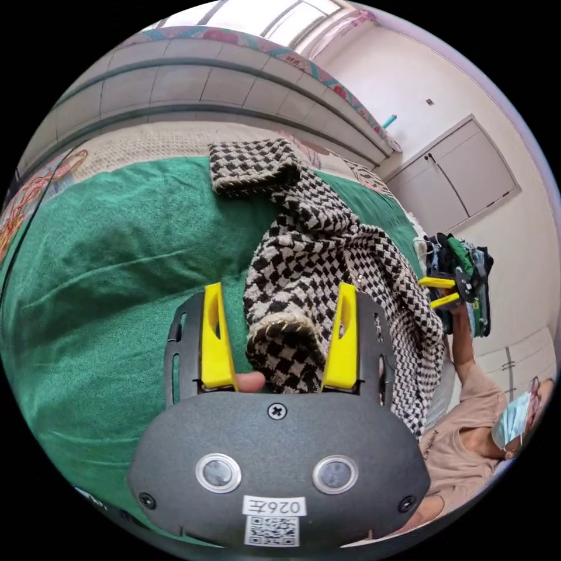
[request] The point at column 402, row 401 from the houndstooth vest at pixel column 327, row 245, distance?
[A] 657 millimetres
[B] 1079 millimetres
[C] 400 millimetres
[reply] [C] 400 millimetres
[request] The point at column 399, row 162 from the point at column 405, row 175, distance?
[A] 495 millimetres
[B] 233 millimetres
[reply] [B] 233 millimetres
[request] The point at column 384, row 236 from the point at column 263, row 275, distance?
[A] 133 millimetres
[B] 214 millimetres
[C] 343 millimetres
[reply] [C] 343 millimetres
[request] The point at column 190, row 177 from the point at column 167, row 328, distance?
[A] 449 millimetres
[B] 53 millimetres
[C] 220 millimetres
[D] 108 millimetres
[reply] [C] 220 millimetres
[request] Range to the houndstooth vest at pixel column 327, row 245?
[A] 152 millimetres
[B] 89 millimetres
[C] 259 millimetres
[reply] [C] 259 millimetres
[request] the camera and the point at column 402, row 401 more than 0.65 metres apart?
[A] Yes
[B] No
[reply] [B] No
